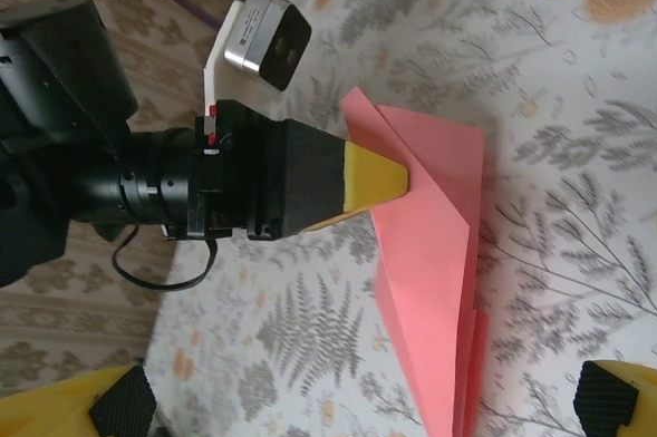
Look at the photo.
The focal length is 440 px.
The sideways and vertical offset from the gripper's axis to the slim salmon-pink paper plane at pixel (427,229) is 3.5 cm right and 2.9 cm down.
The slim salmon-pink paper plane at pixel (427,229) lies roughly 14.0 cm from the fingertips.
